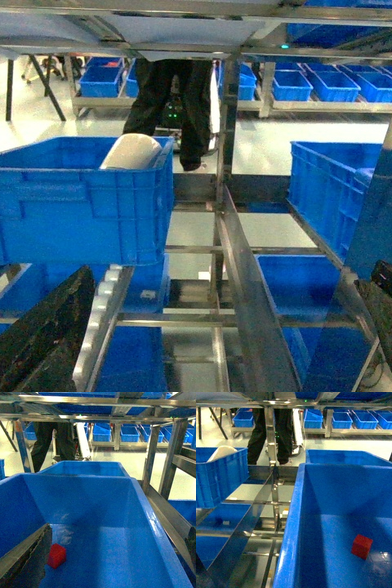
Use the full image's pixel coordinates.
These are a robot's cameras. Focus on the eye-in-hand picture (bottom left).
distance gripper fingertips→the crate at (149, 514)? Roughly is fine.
18 centimeters, roughly.
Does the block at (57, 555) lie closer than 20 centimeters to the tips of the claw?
no
